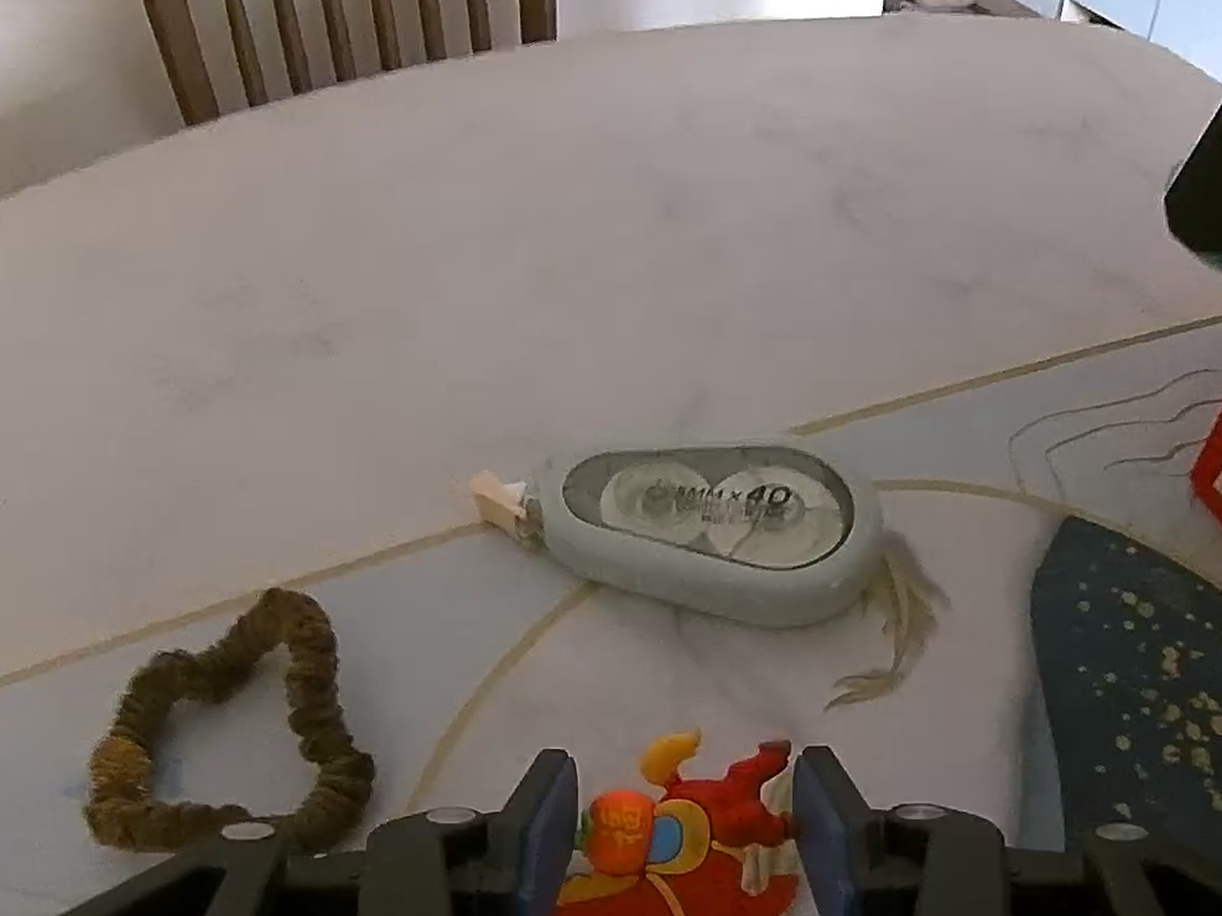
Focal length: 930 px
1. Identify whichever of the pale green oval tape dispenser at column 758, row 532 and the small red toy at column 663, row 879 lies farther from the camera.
The pale green oval tape dispenser.
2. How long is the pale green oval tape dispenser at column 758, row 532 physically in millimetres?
About 82 mm.
